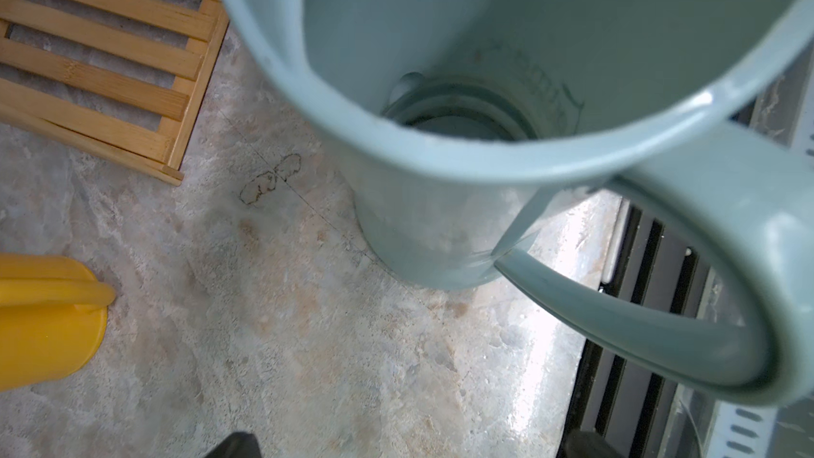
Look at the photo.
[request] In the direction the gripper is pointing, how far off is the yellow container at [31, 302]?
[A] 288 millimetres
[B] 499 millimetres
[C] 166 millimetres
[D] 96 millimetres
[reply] D
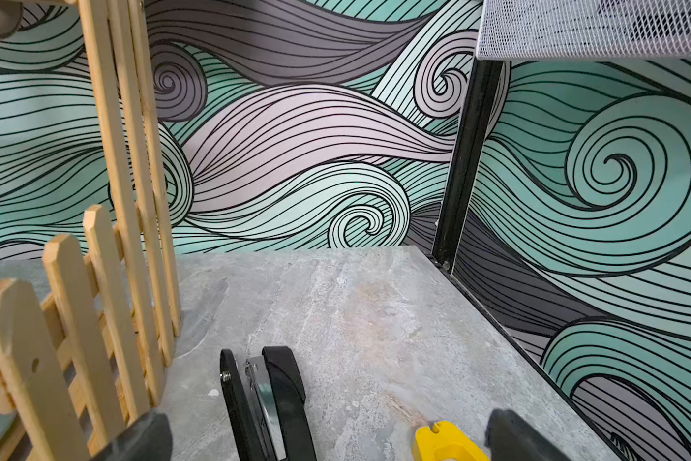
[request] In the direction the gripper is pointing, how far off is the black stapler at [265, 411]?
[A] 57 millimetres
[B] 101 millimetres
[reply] B
